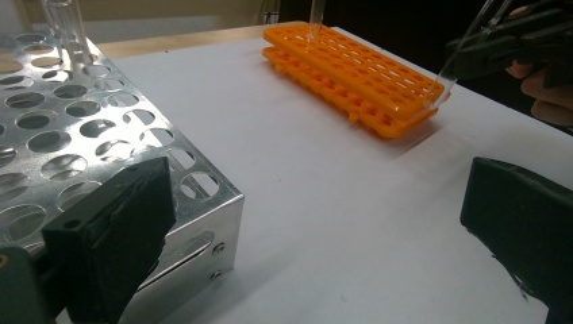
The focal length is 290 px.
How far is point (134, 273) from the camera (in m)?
0.069
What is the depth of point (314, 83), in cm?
38.2
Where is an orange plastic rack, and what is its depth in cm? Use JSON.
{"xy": [369, 85], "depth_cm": 34.8}
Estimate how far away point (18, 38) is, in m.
0.228
